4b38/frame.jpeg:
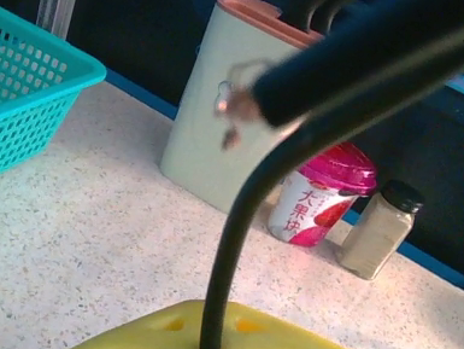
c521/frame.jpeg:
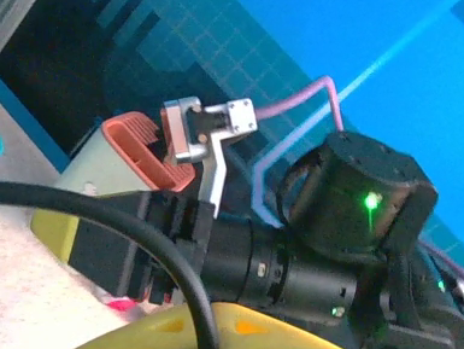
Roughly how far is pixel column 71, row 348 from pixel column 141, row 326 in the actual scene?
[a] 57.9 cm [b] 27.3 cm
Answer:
[a] 57.9 cm
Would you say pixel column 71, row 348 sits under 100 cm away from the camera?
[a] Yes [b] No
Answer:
[a] Yes
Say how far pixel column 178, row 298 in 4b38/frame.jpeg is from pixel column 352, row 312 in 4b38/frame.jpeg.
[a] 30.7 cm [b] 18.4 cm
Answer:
[b] 18.4 cm
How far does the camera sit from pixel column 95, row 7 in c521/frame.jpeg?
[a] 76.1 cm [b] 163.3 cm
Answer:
[a] 76.1 cm
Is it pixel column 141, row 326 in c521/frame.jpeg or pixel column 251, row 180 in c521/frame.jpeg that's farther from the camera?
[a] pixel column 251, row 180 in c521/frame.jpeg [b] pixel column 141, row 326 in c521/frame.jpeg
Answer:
[a] pixel column 251, row 180 in c521/frame.jpeg
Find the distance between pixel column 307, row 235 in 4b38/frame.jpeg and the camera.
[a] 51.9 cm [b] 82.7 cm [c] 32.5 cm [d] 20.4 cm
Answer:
[a] 51.9 cm
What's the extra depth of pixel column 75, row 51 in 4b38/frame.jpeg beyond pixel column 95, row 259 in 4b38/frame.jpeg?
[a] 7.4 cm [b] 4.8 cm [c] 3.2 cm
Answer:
[a] 7.4 cm
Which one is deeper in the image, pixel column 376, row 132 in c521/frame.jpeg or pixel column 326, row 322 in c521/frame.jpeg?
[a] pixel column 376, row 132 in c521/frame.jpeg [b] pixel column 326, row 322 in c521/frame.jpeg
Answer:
[a] pixel column 376, row 132 in c521/frame.jpeg
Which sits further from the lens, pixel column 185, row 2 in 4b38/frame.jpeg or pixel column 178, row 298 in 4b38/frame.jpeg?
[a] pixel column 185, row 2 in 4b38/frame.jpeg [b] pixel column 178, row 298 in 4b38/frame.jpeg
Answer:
[a] pixel column 185, row 2 in 4b38/frame.jpeg
